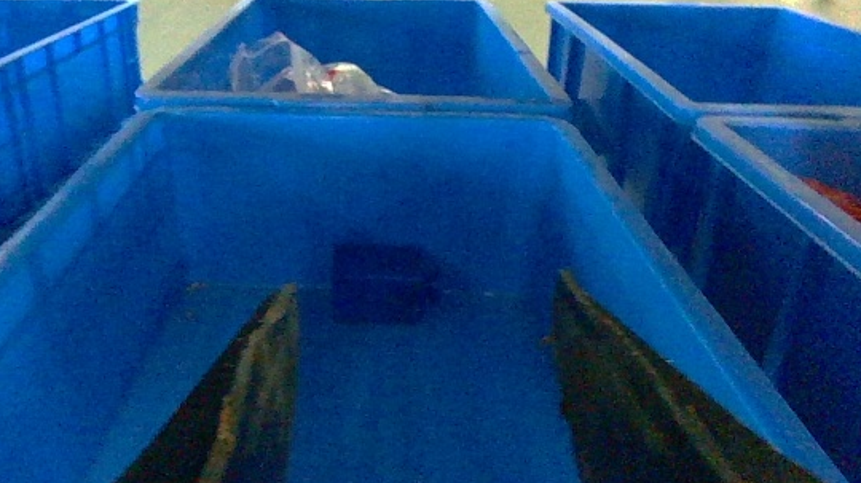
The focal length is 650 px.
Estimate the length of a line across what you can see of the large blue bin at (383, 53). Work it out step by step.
Physical size ≈ 34.7 cm
Edge pixels: (184, 50), (535, 57)
Apparent size = √((535 - 184)² + (57 - 50)²) = 351 px
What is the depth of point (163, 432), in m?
0.072
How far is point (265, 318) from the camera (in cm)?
9.8
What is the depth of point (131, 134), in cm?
44.3
